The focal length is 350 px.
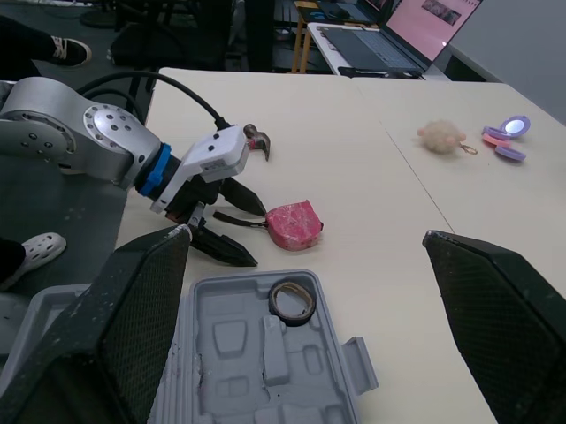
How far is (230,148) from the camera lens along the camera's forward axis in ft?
0.959

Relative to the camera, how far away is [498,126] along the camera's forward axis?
652mm

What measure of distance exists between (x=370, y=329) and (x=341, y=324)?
0.088ft

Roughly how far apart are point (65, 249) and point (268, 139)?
100.5cm

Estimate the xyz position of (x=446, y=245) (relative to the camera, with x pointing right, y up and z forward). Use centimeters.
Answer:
(4.3, -0.9, 9.1)

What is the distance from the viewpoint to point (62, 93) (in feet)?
0.912

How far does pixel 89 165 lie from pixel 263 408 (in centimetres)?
24.6

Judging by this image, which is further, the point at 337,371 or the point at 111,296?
the point at 337,371

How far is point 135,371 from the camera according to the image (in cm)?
6.5

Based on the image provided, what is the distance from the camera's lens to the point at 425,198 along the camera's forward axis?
1.548ft

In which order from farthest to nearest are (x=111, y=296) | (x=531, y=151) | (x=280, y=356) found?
(x=531, y=151) → (x=280, y=356) → (x=111, y=296)

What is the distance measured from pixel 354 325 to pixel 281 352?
3.06 inches

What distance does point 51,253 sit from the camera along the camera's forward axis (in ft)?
3.644

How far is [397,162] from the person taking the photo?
20.72 inches

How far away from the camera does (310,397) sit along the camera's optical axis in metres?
0.259

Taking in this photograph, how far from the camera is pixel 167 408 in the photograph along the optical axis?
0.772 feet

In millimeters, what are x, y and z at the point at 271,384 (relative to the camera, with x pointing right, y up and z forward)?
(-9, -131, 262)

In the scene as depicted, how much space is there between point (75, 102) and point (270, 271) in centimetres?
22.2

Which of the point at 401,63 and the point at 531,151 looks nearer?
the point at 531,151

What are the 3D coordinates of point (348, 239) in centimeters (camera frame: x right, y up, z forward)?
(7.3, -3.1, 39.5)

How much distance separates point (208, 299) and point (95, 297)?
261 mm

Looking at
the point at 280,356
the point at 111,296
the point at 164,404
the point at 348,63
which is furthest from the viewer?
the point at 348,63

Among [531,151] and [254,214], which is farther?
[531,151]
